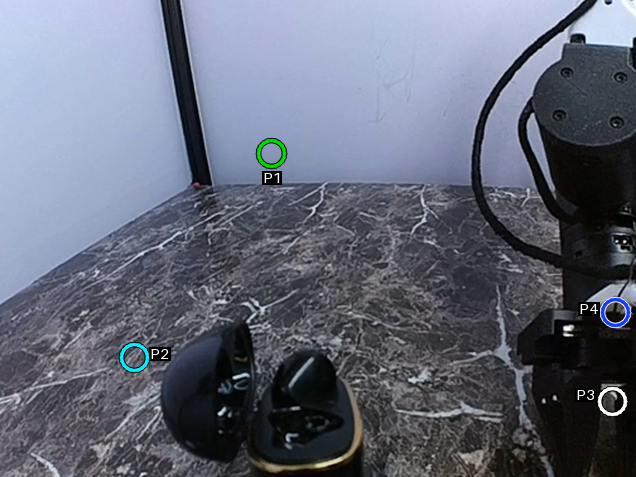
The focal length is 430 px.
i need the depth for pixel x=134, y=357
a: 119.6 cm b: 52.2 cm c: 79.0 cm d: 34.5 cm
d
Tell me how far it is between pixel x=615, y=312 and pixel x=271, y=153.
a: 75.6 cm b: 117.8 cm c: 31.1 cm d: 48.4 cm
a
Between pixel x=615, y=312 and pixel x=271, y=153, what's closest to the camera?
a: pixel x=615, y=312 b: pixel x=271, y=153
a
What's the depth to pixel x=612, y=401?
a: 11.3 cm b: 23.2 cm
b
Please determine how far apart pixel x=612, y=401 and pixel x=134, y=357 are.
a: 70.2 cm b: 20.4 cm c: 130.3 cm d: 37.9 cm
d
